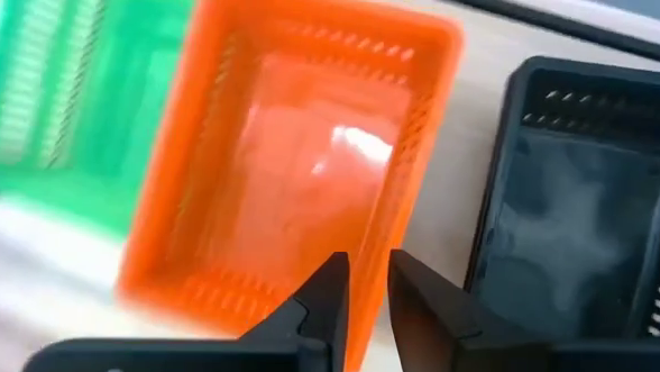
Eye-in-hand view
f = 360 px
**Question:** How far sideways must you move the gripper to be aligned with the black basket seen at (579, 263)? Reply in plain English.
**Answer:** 5.6 inches right to line up with the black basket seen at (579, 263).

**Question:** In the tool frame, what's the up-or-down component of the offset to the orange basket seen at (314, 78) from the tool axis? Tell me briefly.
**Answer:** Target offset 2.0 inches up.

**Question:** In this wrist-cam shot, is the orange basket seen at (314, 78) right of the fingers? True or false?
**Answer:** False.

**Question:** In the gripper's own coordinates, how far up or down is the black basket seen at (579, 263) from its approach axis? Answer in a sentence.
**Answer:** The up/down offset of the black basket seen at (579, 263) from the tool axis, in the tool frame, is 2.3 inches down.

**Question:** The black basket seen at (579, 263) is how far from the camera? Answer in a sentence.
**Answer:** The camera is 8.8 inches from the black basket seen at (579, 263).

